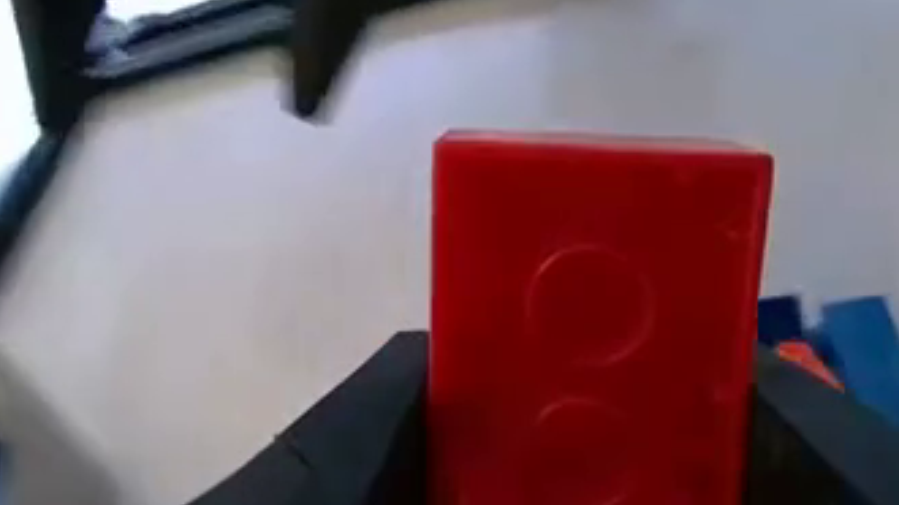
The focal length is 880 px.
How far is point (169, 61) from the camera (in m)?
0.614
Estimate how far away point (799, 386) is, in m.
0.087
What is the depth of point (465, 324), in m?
0.083
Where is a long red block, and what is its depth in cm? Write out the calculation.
Location: (601, 232)
Endpoints: (429, 419), (744, 429)
Span in pixels = √((744 - 429)² + (429 - 419)²) = 315 px
True span ≈ 3.0 cm
Distance = focal length · true span / span in pixels = 880 · 3.0 / 315 = 8.4 cm
